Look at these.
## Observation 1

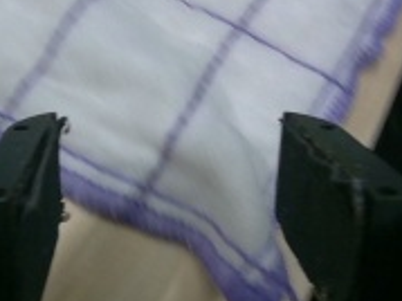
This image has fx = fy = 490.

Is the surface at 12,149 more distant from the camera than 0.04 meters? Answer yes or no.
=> yes
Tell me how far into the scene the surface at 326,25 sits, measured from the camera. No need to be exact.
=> 0.18 meters
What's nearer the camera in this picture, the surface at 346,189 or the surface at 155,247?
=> the surface at 346,189
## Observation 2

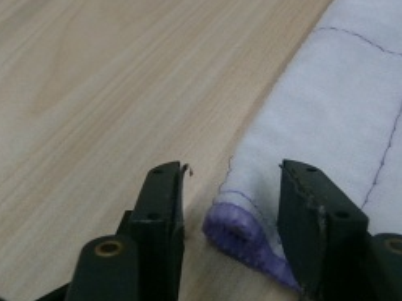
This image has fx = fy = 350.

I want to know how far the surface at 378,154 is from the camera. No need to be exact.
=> 0.10 meters
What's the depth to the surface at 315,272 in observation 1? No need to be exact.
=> 0.09 meters
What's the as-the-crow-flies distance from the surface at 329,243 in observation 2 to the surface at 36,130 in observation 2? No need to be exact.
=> 0.12 meters
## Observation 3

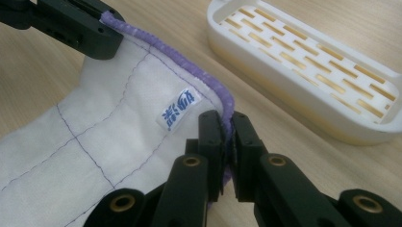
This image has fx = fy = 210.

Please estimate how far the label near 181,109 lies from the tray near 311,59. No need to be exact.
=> 0.12 meters
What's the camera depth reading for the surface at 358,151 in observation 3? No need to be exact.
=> 0.14 meters
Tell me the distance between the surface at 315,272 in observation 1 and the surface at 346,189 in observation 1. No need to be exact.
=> 0.02 meters
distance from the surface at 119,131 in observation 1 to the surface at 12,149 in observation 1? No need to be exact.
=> 0.06 meters
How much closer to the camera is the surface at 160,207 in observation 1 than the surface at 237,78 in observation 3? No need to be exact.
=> 0.03 meters
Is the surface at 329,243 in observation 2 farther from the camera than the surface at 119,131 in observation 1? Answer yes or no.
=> no
